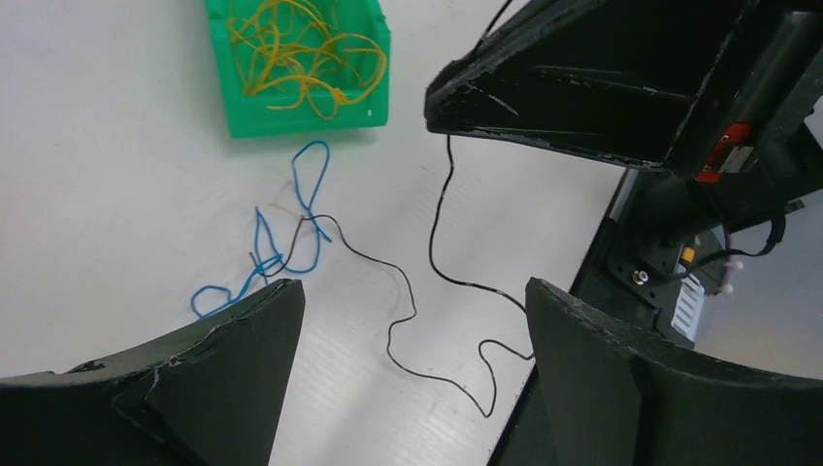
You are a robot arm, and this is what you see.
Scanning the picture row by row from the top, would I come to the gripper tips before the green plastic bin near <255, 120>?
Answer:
No
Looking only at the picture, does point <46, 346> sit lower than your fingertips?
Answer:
Yes
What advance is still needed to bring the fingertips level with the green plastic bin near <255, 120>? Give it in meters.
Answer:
0.171 m
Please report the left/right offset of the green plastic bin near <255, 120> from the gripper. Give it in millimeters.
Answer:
Left by 114 mm
